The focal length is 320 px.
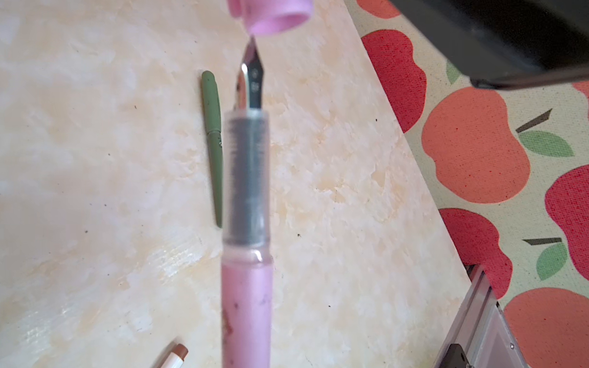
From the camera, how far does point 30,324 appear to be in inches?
6.03

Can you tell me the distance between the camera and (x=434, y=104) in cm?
62.1

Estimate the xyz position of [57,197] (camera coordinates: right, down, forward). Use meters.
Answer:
(-0.152, 0.008, 0.184)

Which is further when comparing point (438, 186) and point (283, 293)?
point (438, 186)

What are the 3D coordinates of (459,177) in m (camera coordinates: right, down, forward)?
(0.283, -0.007, 0.627)

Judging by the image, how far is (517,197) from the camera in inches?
23.15

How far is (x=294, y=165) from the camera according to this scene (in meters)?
0.36

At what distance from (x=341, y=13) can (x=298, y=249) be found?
41.5 cm

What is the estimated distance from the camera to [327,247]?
0.35 meters

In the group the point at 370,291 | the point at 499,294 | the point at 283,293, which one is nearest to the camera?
the point at 283,293

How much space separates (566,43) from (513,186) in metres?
0.58

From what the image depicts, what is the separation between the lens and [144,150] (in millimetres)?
240

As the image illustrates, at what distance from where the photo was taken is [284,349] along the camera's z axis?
271 millimetres

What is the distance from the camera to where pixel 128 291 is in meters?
0.20

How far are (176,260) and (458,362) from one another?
0.42 m

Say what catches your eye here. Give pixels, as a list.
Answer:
- nib (251, 72)

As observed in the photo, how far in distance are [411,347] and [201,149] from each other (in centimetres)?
33.6

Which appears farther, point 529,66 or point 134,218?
point 134,218
